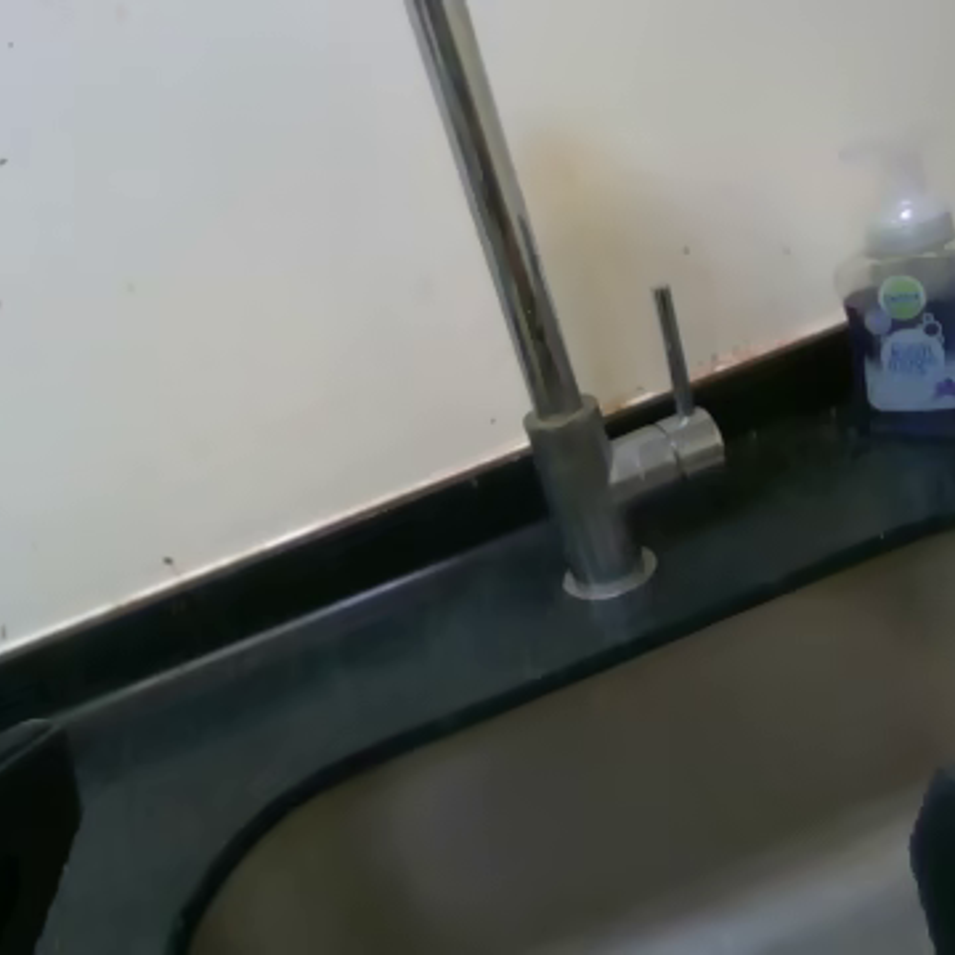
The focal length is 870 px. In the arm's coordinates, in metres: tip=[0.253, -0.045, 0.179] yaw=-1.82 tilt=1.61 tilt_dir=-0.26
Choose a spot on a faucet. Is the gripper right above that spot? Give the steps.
Faucet: pixel (595, 468)
Where the gripper would land: below the image
Gap right in the image ≈ 0.003 m
Gap up in the image ≈ 0.308 m
Image right, in the arm's axes = (cos(yaw), sin(yaw)) = (cos(-1.82), sin(-1.82)) = (-0.247, -0.969)
Image up, in the arm's axes = (-sin(yaw), cos(yaw)) = (0.969, -0.247)
Move = gap right · image right + gap up · image up = 0.003 · (-0.247, -0.969) + 0.308 · (0.969, -0.247) = (0.298, -0.079) m
Goal = tip + move = (0.253, -0.045) + (0.298, -0.079) = (0.551, -0.124) m
Distance to move = √(0.298² + (-0.079)²) = 0.308 m
Lined up (within 0.02 m)? 0.308 ≥ 0.02, so no
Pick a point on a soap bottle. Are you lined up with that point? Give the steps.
Soap bottle: pixel (919, 282)
Where the gripper would land: below the image
Gap right in the image ≈ 0.190 m
Gap up in the image ≈ 0.387 m
Image right, in the arm's axes = (cos(yaw), sin(yaw)) = (cos(-1.82), sin(-1.82)) = (-0.247, -0.969)
Image up, in the arm's axes = (-sin(yaw), cos(yaw)) = (0.969, -0.247)
Move = gap right · image right + gap up · image up = 0.190 · (-0.247, -0.969) + 0.387 · (0.969, -0.247) = (0.328, -0.280) m
Goal = tip + move = (0.253, -0.045) + (0.328, -0.280) = (0.581, -0.325) m
Distance to move = √(0.328² + (-0.280)²) = 0.431 m
Lined up (within 0.02 m)? 0.431 ≥ 0.02, so no
